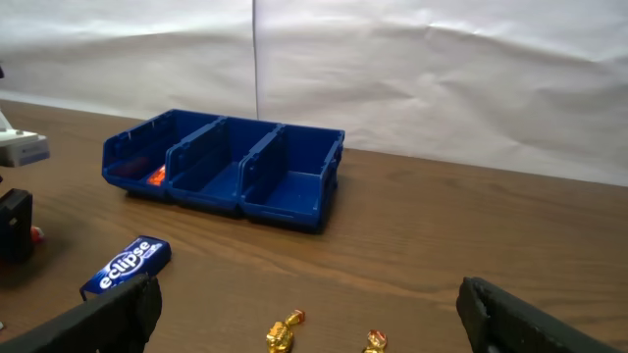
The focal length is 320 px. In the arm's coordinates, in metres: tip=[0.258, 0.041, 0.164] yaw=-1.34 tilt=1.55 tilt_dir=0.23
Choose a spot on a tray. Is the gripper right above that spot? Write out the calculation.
Tray: pixel (227, 167)
Where the gripper would land: below the image
Gap right in the image ≈ -0.139 m
Gap up in the image ≈ 0.388 m
Image right, in the arm's axes = (cos(yaw), sin(yaw)) = (cos(-1.34), sin(-1.34)) = (0.229, -0.973)
Image up, in the arm's axes = (-sin(yaw), cos(yaw)) = (0.973, 0.229)
Move = gap right × image right + gap up × image up = -0.139 × (0.229, -0.973) + 0.388 × (0.973, 0.229) = (0.346, 0.224) m
Target = tip + move = (0.258, 0.041) + (0.346, 0.224) = (0.604, 0.265) m
Distance to move = √(0.346² + 0.224²) = 0.412 m
Lined up (within 0.02 m)? 0.412 ≥ 0.02, so no
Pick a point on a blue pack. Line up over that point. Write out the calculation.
Blue pack: pixel (126, 265)
Where the gripper would land: below the image
Gap right in the image ≈ -0.173 m
Gap up in the image ≈ 0.146 m
Image right, in the arm's axes = (cos(yaw), sin(yaw)) = (cos(-1.34), sin(-1.34)) = (0.229, -0.973)
Image up, in the arm's axes = (-sin(yaw), cos(yaw)) = (0.973, 0.229)
Move = gap right × image right + gap up × image up = -0.173 × (0.229, -0.973) + 0.146 × (0.973, 0.229) = (0.102, 0.202) m
Target = tip + move = (0.258, 0.041) + (0.102, 0.202) = (0.360, 0.243) m
Distance to move = √(0.102² + 0.202²) = 0.226 m
Already lined up (within 0.02 m)? 0.226 ≥ 0.02, so no
